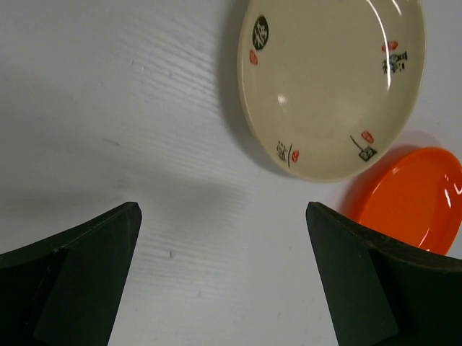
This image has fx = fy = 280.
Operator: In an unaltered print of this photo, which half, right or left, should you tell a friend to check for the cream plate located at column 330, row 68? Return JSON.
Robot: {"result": "right"}
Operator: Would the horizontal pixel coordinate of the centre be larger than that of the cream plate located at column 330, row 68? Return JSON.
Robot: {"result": "no"}
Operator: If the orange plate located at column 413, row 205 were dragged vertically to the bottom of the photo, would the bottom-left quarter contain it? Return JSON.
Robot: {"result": "no"}
